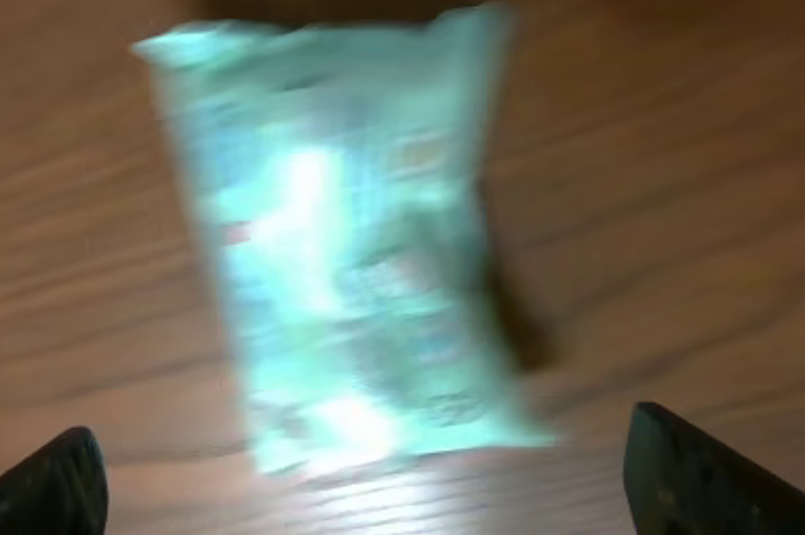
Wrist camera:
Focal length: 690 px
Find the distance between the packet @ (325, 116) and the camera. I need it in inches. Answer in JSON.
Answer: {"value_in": 6}
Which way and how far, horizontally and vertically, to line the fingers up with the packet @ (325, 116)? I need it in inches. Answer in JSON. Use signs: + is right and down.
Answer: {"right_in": 0, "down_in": -1}
